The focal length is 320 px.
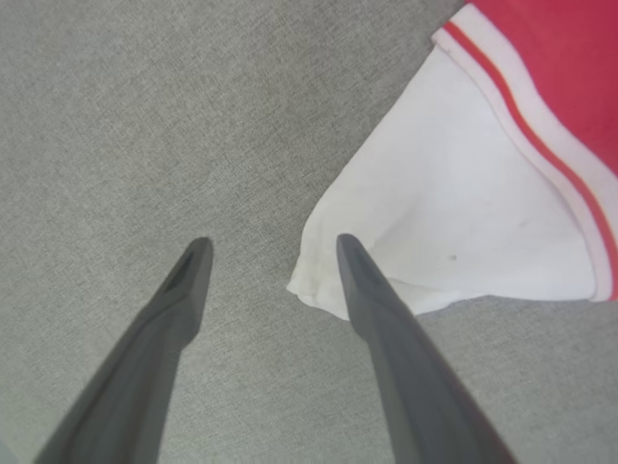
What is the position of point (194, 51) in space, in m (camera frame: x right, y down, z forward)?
(-0.055, -0.086, 0.142)

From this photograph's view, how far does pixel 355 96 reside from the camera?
0.138m

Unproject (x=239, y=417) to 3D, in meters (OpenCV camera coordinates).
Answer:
(-0.042, 0.111, 0.186)

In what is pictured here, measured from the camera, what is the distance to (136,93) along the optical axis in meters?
0.150

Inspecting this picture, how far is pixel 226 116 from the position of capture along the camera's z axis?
146 millimetres

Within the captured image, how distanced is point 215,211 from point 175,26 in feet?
0.299

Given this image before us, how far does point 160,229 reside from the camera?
6.42 inches

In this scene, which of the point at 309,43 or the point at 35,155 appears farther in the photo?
the point at 35,155

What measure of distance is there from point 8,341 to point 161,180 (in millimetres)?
174

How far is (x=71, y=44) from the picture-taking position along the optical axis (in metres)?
0.151

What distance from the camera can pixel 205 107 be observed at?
14.7cm

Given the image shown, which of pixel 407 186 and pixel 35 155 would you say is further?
pixel 35 155

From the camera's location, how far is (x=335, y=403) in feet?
0.578

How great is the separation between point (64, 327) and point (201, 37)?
0.192m

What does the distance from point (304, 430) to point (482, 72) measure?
0.201m

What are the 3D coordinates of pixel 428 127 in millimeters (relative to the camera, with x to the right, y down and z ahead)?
(48, -42, 128)

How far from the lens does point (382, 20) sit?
0.130m

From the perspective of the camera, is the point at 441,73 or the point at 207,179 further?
the point at 207,179

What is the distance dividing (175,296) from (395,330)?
0.053 metres

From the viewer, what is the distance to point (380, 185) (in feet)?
0.448

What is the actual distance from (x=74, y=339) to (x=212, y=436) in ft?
0.352
